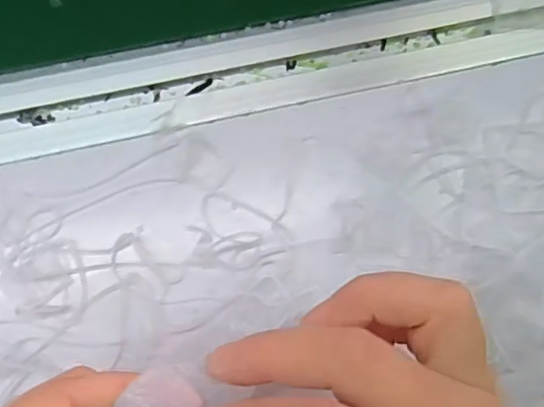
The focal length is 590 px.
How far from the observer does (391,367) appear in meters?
0.157

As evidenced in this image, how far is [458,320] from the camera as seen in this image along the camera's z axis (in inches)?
6.43

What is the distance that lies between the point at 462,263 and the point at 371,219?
0.151 feet

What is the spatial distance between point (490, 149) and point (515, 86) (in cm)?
3.7

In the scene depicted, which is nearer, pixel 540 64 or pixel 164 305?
pixel 164 305

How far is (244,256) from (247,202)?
0.026 m

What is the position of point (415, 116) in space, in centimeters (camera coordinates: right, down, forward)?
(7.0, -4.2, 29.0)

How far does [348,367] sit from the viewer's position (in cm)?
15.6

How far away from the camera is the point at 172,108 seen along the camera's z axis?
282 mm

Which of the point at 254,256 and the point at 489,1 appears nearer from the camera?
the point at 254,256

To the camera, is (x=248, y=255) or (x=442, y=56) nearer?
(x=248, y=255)

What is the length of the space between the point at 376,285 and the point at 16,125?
199 mm

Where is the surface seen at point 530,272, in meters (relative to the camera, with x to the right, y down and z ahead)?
(0.118, 0.032, 0.272)

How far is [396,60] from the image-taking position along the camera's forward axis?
30.3 cm

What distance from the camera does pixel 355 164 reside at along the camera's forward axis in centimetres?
28.4

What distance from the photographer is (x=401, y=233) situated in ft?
0.918

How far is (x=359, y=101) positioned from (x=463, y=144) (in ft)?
0.179

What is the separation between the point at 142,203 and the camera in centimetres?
27.3

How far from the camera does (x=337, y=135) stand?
0.287 metres

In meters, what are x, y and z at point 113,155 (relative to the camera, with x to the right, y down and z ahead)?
(-0.074, -0.022, 0.277)

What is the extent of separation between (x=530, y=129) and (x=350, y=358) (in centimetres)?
19.1
